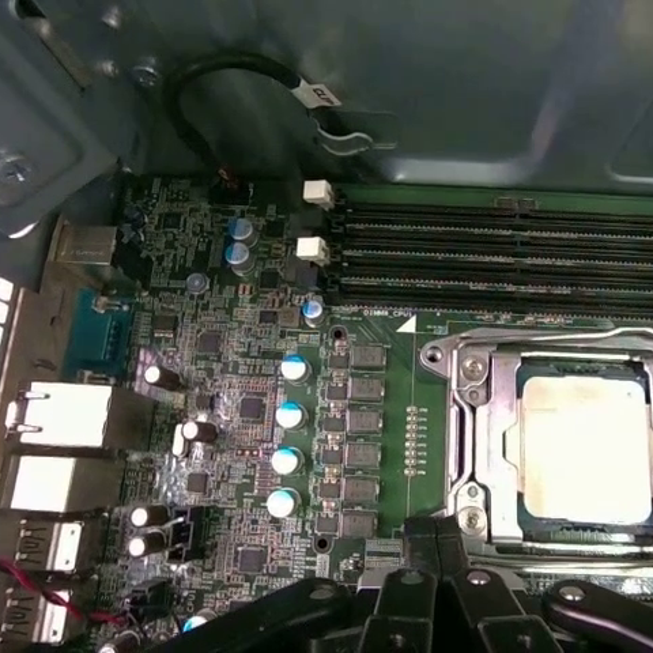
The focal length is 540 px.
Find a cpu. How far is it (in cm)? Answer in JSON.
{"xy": [587, 446], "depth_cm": 16.4}
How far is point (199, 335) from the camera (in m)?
0.180
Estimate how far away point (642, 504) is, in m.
0.160
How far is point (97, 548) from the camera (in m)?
0.158
